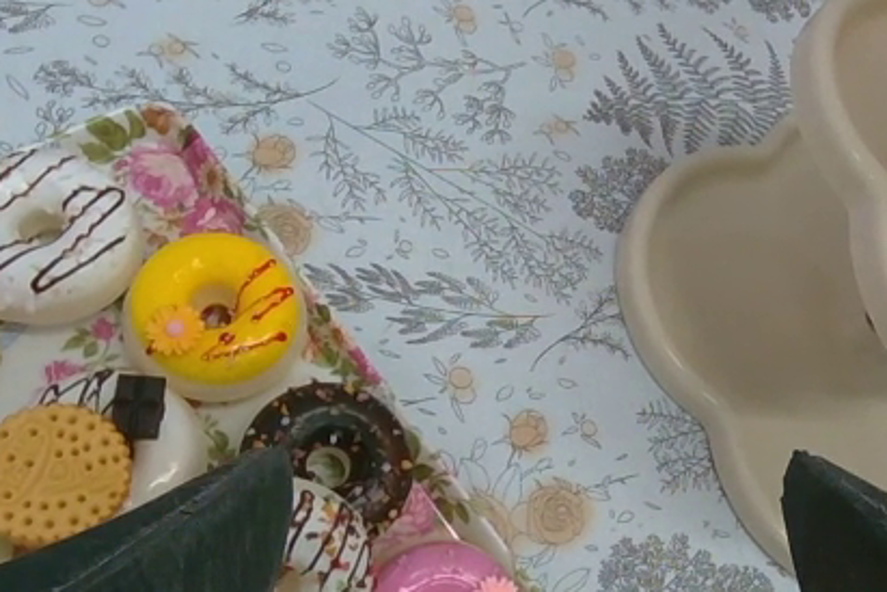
Ignore everything else; how wide is the yellow donut at (214, 314) in m?
Answer: 0.065 meters.
what is distance of the yellow donut at (214, 314) to the camera
I need it in m.
Answer: 0.329 meters.
please estimate depth for the chocolate donut at (344, 439)
I need it in m.
Answer: 0.328 meters.
Please give distance of the yellow donut at (214, 314) from the chocolate donut at (344, 439). I need it in m.
Answer: 0.070 meters.
